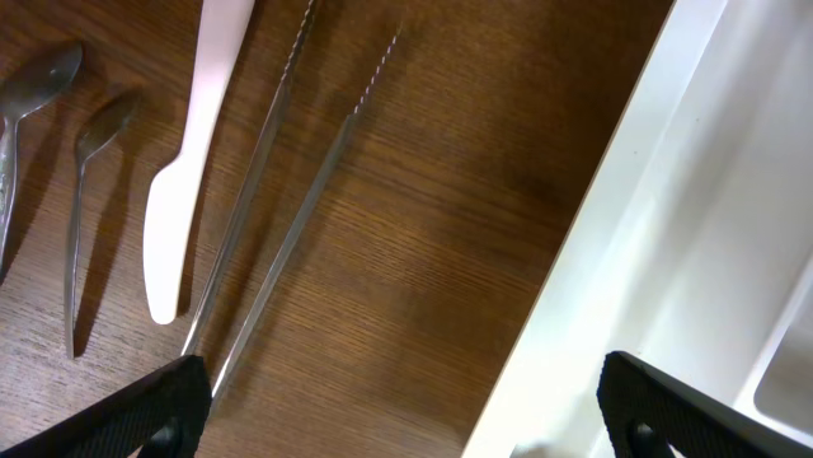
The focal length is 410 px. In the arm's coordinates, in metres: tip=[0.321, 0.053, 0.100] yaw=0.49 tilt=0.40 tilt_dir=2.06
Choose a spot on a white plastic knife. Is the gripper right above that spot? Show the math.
White plastic knife: at (221, 29)
Spot straight below the gripper: (405, 286)
Error right in the image: about -0.087 m
Error up in the image: about 0.119 m
Image right, in the arm's axes = (cos(yaw), sin(yaw)) = (cos(0.49), sin(0.49)) = (0.882, 0.471)
Image up, in the arm's axes = (-sin(yaw), cos(yaw)) = (-0.471, 0.882)
Move = error right * image right + error up * image up = -0.087 * (0.882, 0.471) + 0.119 * (-0.471, 0.882) = (-0.133, 0.064) m
Goal = tip + move = (0.321, 0.053) + (-0.133, 0.064) = (0.188, 0.117) m
Distance to move = sqrt((-0.133)^2 + 0.064^2) = 0.148 m
Lined up (within 0.02 m)? 0.148 >= 0.02, so no
